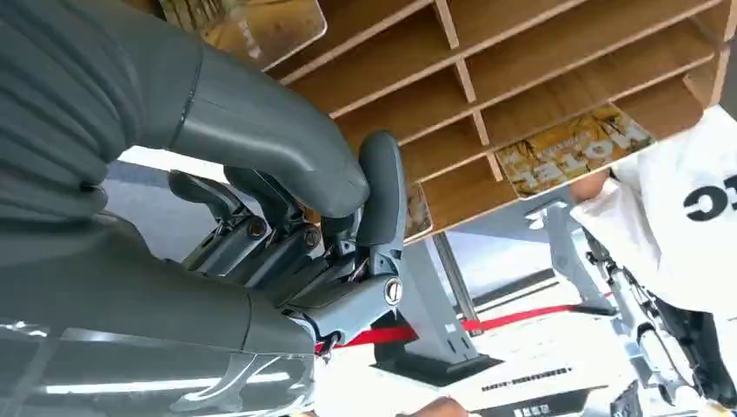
<question>Which is closer: the spot at (x=194, y=209), the spot at (x=412, y=275)?</question>
<answer>The spot at (x=412, y=275).</answer>
<question>From the spot at (x=115, y=195), how far is the spot at (x=406, y=321)?</question>
<answer>Around 1.31 metres.</answer>
<question>Estimate the camera's range to the spot at (x=115, y=195).</question>
<answer>Around 1.56 metres.</answer>
<question>Does the spot at (x=406, y=321) sit beyond the 4 metres mark from the camera?</question>
<answer>No.</answer>
<question>Taking depth into account, what's the distance between the spot at (x=648, y=304) and the spot at (x=412, y=275)?</question>
<answer>Around 1.13 metres.</answer>
